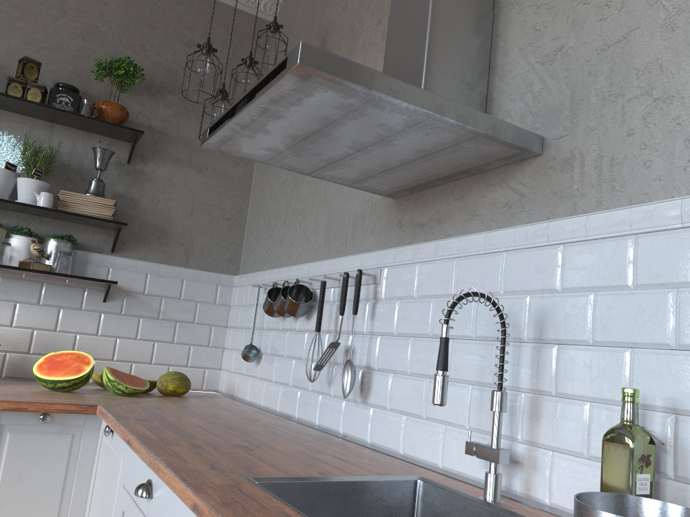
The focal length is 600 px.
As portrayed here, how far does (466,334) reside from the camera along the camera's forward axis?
5.42 feet

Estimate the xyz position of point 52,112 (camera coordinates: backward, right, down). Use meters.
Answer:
(-2.91, -1.55, -0.71)

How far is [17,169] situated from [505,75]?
2460 mm

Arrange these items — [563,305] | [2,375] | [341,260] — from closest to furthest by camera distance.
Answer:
[563,305] → [341,260] → [2,375]

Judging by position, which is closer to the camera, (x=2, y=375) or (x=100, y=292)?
(x=2, y=375)

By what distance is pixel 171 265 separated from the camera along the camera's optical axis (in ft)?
10.9

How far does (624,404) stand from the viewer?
109cm

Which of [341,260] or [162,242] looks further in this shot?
[162,242]

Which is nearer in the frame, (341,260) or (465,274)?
(465,274)

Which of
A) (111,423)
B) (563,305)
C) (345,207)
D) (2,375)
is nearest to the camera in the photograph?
(563,305)

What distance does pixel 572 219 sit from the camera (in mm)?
1405

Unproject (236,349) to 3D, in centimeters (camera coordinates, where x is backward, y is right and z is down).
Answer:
(-321, -72, 49)

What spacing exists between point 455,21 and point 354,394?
1.26m

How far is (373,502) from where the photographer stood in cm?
143

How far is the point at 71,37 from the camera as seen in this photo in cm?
314

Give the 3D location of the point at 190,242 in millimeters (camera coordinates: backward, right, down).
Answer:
(-3375, -1020, -90)

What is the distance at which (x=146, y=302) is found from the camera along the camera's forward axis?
10.4 feet

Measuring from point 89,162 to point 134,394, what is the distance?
129cm

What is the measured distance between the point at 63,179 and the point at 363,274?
1897 millimetres

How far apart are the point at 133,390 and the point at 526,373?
1.86 metres

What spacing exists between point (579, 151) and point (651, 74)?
0.23 metres

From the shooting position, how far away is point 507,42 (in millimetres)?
1790

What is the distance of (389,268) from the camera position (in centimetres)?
205
